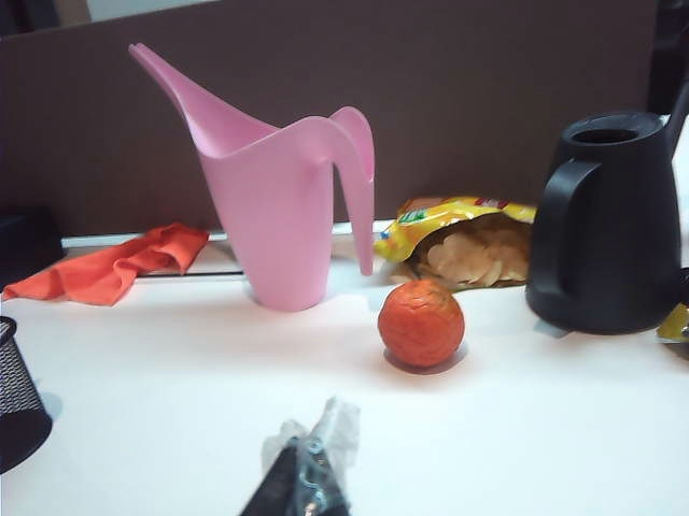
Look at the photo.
1. Is the target, the pink watering can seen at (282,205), left or right of where the fingers are?
Left.
2. In this wrist-cam shot, is the orange right of the fingers? (Y/N)
Y.
